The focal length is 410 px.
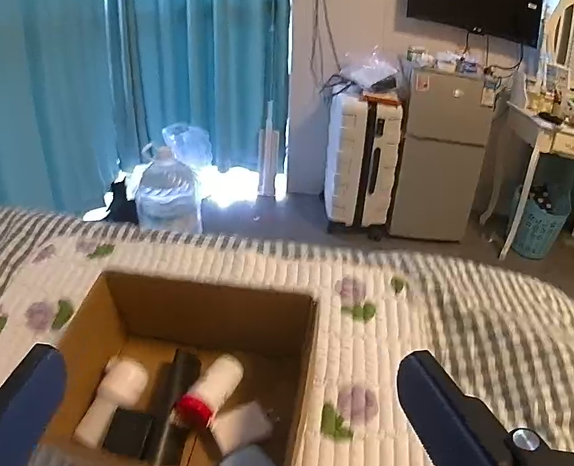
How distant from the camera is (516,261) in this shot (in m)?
1.82

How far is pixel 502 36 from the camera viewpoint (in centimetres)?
166.2

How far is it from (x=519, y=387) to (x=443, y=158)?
1.47m

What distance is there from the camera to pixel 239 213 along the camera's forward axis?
7.005 feet

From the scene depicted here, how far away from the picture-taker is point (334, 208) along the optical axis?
186.4 centimetres

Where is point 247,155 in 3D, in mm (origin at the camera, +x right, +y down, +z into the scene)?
(-219, -434, 2268)

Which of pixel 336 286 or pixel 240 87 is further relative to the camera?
pixel 240 87

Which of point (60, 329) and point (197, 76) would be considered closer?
point (60, 329)

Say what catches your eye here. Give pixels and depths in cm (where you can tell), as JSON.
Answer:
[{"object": "white jar-like bottle", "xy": [115, 394], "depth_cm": 35.1}, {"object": "water jug", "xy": [168, 188]}, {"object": "white charger", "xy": [244, 425], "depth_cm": 35.8}, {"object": "open cardboard box", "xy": [304, 371], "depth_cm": 34.1}, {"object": "red cap", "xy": [196, 410], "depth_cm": 33.9}]

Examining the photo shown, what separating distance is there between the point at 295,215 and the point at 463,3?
139.5cm

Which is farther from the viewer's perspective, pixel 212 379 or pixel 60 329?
pixel 60 329

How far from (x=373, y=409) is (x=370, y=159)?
4.692 feet

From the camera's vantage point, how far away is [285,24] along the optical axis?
187.1 centimetres

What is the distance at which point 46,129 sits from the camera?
1408mm

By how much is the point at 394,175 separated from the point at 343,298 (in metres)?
1.37

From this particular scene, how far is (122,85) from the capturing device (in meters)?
1.99

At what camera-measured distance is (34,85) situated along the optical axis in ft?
4.20

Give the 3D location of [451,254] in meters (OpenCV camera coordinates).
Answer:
(0.799, 0.102, 1.863)
